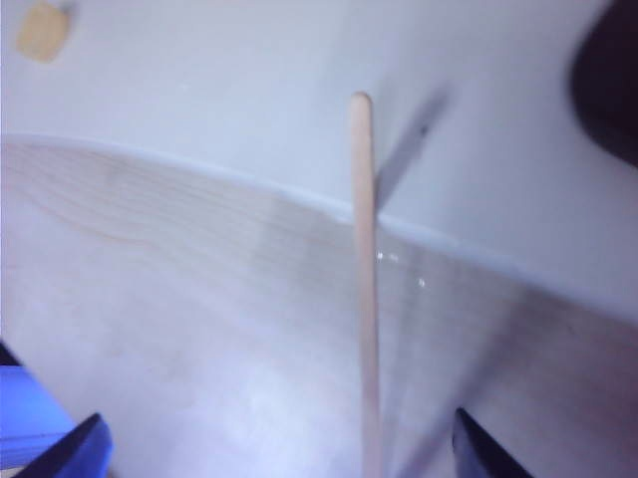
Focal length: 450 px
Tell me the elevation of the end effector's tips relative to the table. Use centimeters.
7.5 cm

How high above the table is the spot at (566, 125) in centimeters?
5.9 cm

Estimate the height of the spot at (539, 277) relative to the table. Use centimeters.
5.6 cm

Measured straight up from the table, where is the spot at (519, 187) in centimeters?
5.9 cm

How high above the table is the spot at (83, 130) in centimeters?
5.7 cm

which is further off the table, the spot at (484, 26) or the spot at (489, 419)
the spot at (484, 26)

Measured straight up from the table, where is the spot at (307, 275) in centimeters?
0.0 cm

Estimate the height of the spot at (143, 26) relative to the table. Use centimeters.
5.8 cm

